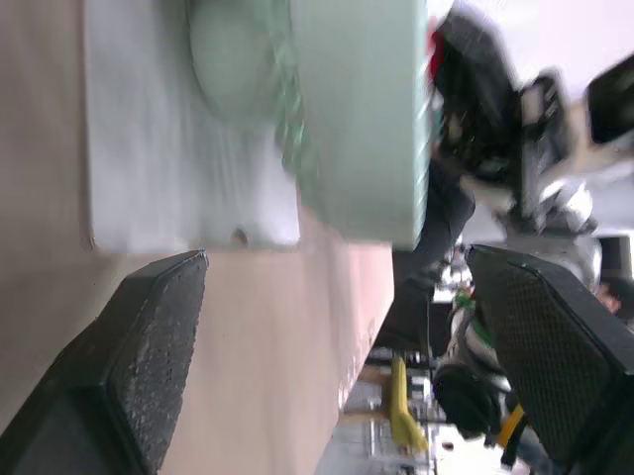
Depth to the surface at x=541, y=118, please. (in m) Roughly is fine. The surface at x=541, y=118 sits about 0.18 m away.
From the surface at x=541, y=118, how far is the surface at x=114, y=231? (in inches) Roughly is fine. Roughly 7 in.
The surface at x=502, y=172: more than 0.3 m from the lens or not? no
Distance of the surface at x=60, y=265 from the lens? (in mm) It's 83 mm away.
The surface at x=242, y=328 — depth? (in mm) Around 162 mm.
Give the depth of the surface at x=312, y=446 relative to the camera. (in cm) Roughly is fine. About 25 cm from the camera.
